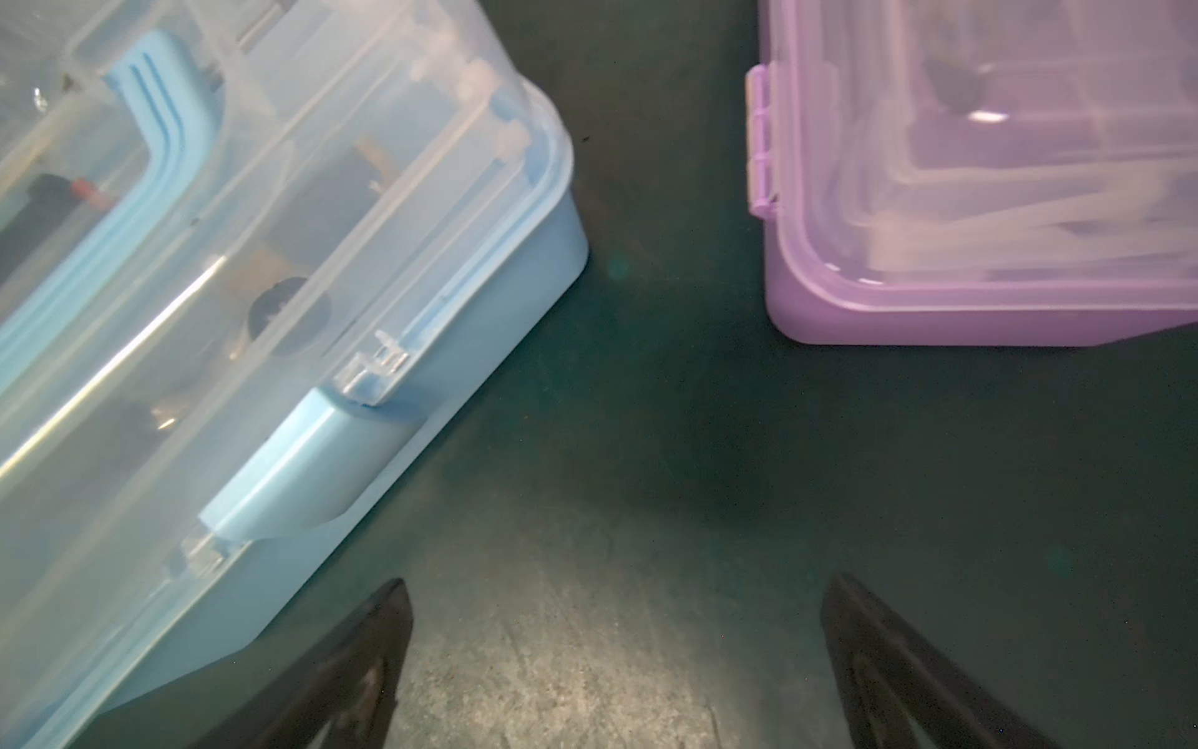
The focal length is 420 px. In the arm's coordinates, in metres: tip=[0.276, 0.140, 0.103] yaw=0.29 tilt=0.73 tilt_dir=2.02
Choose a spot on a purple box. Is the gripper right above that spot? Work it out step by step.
Purple box: at (972, 194)
Spot straight below the gripper: (634, 552)
Gap right in the image ≈ 0.094 m
Gap up in the image ≈ 0.092 m
Image right, in the arm's axes = (cos(yaw), sin(yaw)) = (cos(0.29), sin(0.29)) = (0.958, 0.286)
Image up, in the arm's axes = (-sin(yaw), cos(yaw)) = (-0.286, 0.958)
Move = gap right × image right + gap up × image up = 0.094 × (0.958, 0.286) + 0.092 × (-0.286, 0.958) = (0.064, 0.115) m
Goal = tip + move = (0.276, 0.140) + (0.064, 0.115) = (0.340, 0.255) m
Distance to move = √(0.064² + 0.115²) = 0.132 m
Lined up (within 0.02 m)? 0.132 ≥ 0.02, so no
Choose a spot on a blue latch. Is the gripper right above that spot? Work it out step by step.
Blue latch: at (304, 467)
Spot straight below the gripper: (634, 552)
Gap right in the image ≈ -0.094 m
Gap up in the image ≈ 0.030 m
Image right, in the arm's axes = (cos(yaw), sin(yaw)) = (cos(0.29), sin(0.29)) = (0.958, 0.286)
Image up, in the arm's axes = (-sin(yaw), cos(yaw)) = (-0.286, 0.958)
Move = gap right × image right + gap up × image up = -0.094 × (0.958, 0.286) + 0.030 × (-0.286, 0.958) = (-0.099, 0.002) m
Goal = tip + move = (0.276, 0.140) + (-0.099, 0.002) = (0.177, 0.142) m
Distance to move = √((-0.099)² + 0.002²) = 0.099 m
Lined up (within 0.02 m)? 0.099 ≥ 0.02, so no
